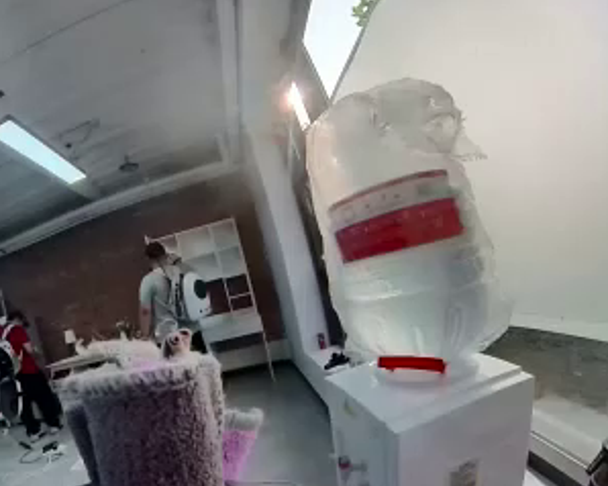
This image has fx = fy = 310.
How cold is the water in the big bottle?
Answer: Can't tell from a photo.
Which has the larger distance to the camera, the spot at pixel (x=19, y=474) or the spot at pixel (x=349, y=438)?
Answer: spot at pixel (x=19, y=474)
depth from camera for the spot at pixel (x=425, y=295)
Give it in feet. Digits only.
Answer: 1.6
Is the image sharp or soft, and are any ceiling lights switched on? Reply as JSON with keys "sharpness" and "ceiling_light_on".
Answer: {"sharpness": "soft", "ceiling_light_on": true}
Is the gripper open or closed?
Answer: Can't tell; no gripper is clearly visible.
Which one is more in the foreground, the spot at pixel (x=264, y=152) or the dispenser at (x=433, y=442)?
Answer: dispenser at (x=433, y=442)
